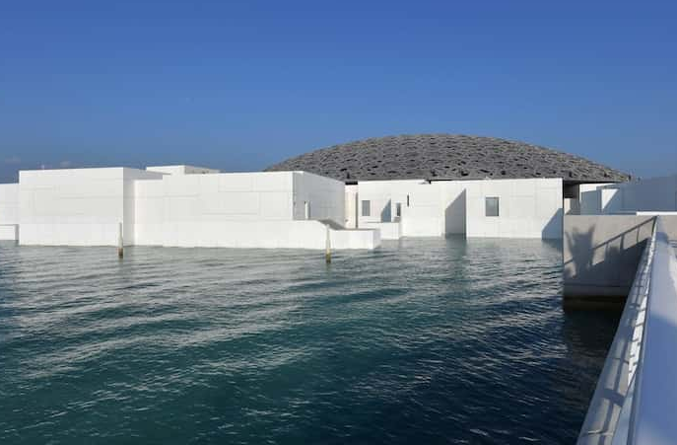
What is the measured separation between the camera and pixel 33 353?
1163cm

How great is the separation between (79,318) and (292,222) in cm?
2094

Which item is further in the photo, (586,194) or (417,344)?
(586,194)

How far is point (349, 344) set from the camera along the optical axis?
37.6ft

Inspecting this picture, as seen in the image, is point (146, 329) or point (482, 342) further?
point (146, 329)

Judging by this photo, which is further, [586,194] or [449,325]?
[586,194]

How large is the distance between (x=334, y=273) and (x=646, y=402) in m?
21.5

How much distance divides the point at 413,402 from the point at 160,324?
8363 millimetres

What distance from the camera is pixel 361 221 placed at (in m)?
47.2

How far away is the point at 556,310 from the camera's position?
14.1m

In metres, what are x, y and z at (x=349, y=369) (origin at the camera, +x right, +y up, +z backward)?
(0.23, -2.91, -9.91)

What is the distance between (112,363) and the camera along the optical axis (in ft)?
35.1

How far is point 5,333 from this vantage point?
13499mm

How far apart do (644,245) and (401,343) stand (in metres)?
7.26

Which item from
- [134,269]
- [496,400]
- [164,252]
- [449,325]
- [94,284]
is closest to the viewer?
[496,400]

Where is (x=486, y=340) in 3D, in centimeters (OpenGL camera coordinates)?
(343, -274, -1136)

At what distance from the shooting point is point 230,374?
9844 millimetres

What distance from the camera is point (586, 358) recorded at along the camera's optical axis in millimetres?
10159

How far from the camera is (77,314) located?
50.7 ft

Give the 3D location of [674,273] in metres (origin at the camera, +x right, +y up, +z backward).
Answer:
(3.47, -0.53, -4.96)

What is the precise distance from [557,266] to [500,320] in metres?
11.6

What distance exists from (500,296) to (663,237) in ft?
23.5

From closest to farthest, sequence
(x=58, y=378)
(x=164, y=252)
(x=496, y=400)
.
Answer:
(x=496, y=400) < (x=58, y=378) < (x=164, y=252)
